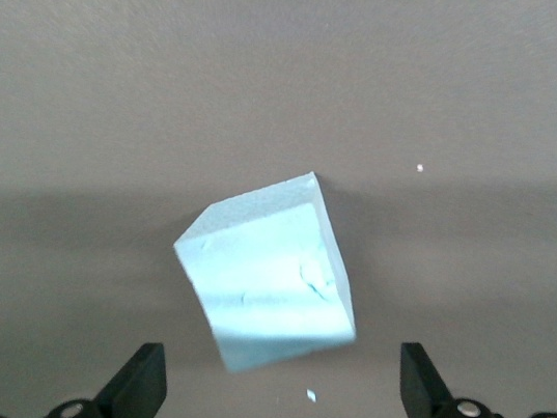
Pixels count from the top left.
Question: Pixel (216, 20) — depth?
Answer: 19 centimetres.

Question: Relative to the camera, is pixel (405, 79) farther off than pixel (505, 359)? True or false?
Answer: False.

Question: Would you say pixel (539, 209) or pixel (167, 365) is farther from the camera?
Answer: Pixel (167, 365).

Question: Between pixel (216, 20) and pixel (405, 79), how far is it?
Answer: 9 centimetres.

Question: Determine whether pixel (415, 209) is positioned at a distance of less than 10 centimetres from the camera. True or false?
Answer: False.

